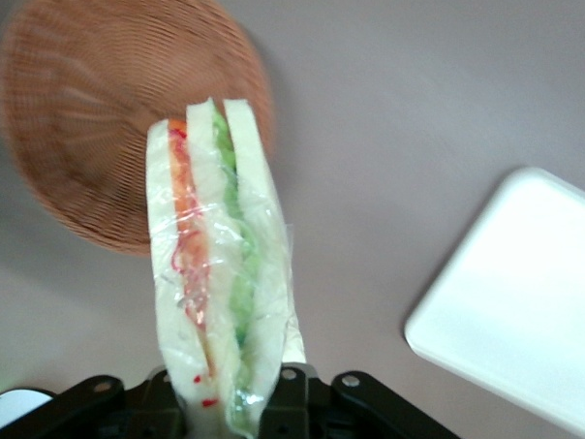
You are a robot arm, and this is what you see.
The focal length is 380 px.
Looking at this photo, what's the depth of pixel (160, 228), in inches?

4.7 in

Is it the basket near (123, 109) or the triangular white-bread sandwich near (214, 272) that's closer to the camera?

the triangular white-bread sandwich

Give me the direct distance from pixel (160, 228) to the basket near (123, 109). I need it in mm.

369 mm

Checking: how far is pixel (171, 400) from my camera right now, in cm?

10.4 cm

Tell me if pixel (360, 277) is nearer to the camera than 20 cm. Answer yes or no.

no

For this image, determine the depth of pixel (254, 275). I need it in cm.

11.7 cm

